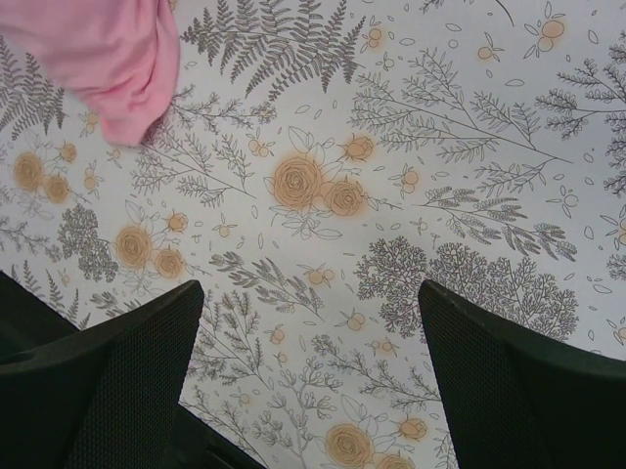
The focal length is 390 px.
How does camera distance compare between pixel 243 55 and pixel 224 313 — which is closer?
pixel 243 55

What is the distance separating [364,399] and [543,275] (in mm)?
163

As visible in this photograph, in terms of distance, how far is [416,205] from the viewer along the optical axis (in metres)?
0.284

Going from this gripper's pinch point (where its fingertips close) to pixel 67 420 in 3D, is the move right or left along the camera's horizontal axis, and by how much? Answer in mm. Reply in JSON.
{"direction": "left", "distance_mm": 43}

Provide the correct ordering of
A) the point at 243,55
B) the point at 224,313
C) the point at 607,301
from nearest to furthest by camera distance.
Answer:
1. the point at 607,301
2. the point at 243,55
3. the point at 224,313

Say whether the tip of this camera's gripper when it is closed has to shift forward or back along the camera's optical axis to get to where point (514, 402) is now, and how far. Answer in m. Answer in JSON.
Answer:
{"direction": "back", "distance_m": 0.070}

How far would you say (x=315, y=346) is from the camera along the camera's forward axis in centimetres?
31.5

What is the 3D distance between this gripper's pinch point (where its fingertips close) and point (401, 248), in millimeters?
156

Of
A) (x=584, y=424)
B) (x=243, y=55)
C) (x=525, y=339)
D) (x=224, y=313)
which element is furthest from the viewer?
(x=224, y=313)

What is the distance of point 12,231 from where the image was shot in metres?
0.401

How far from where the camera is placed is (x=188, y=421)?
0.357 m

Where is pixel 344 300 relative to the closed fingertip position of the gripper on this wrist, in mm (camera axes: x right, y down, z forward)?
(26, 30, 156)

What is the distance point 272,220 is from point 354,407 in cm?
16.7

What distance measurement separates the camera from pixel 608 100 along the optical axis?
0.802 feet

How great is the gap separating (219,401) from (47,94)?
340 mm

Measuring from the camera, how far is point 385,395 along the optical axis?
0.302 metres

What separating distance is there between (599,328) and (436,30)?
0.768 feet

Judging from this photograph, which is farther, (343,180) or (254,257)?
(254,257)

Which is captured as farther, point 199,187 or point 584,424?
point 199,187

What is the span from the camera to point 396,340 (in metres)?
0.296

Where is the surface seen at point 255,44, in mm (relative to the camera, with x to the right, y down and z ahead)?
(-47, -157, 309)

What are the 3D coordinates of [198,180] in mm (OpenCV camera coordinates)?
(-100, -51, 333)

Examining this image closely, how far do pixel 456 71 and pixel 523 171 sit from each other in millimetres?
84

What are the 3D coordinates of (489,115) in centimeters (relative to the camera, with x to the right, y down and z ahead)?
(12.2, -8.6, 26.5)

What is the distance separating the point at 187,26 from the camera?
0.324m

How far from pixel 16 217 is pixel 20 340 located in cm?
13.3

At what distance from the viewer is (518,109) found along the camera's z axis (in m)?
0.259
